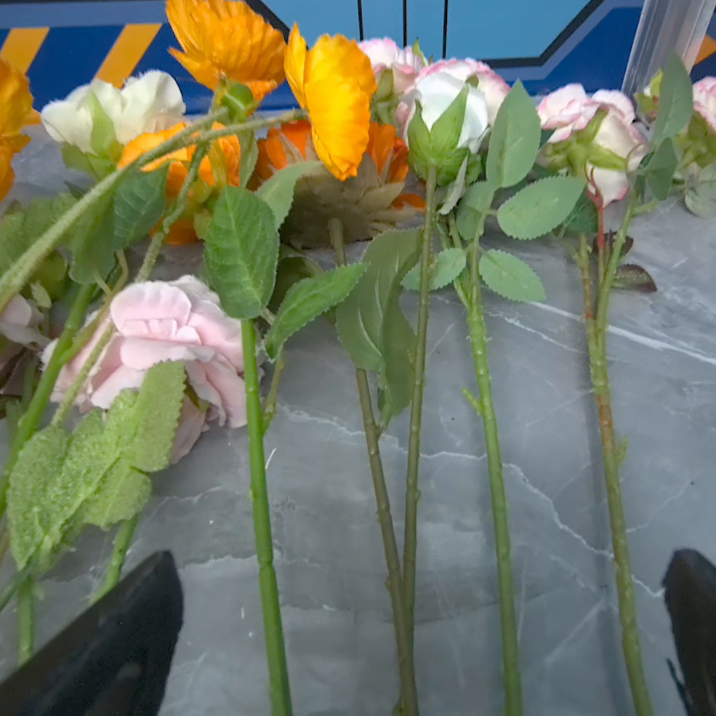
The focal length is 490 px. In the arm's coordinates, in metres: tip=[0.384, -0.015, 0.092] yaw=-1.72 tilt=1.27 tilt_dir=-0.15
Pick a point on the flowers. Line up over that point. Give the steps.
Flowers: pixel (232, 190)
Where the gripper would land: (414, 671)
Error right in the picture: about -0.083 m
Error up in the picture: about 0.156 m
Picture right, in the arm's axes = (cos(yaw), sin(yaw)) = (cos(-1.72), sin(-1.72)) = (-0.149, -0.989)
Picture up, in the arm's axes = (-sin(yaw), cos(yaw)) = (0.989, -0.149)
Move = error right * picture right + error up * picture up = -0.083 * (-0.149, -0.989) + 0.156 * (0.989, -0.149) = (0.167, 0.059) m
New position = tip + move = (0.384, -0.015) + (0.167, 0.059) = (0.551, 0.044) m
Length of the move = sqrt(0.167^2 + 0.059^2) = 0.177 m
Lined up already (within 0.02 m)? 0.177 >= 0.02, so no
